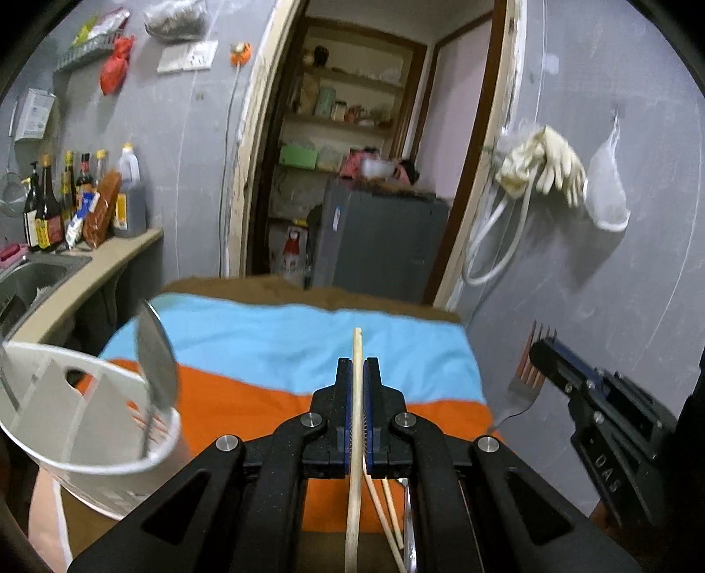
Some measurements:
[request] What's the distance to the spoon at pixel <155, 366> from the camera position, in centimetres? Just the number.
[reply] 9.1
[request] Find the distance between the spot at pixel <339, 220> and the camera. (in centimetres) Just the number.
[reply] 113.4
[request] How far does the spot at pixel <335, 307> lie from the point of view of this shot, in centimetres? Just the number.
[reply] 41.8
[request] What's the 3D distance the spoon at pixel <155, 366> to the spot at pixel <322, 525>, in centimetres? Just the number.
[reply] 17.7
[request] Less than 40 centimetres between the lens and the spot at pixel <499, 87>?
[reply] no
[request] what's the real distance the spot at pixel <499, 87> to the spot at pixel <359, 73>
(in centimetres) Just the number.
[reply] 138.8
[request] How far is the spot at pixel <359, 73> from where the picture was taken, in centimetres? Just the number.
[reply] 149.1
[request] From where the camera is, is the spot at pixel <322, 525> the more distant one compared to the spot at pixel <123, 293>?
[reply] no
